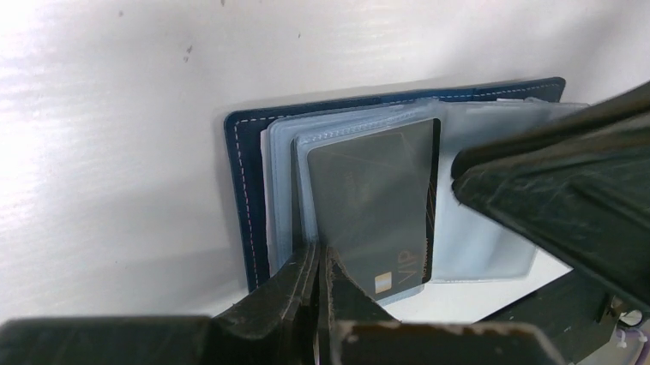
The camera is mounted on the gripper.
### How far ahead, along the approach direction, is the dark navy-blue bifold card holder near column 247, row 122 from the gripper fingers, in centimeters?
2.2

### How far ahead, along the approach direction, is the black card near column 373, row 171 from the gripper fingers, in centimeters?
2.3

### Could you tell me how far to the left or right the black card near column 373, row 171 is from the fingers, in centimeters?
2.1 to the right

### Can you confirm the jaws are lined up with the dark navy-blue bifold card holder near column 247, row 122 to within 2 cm? Return a boolean.
false

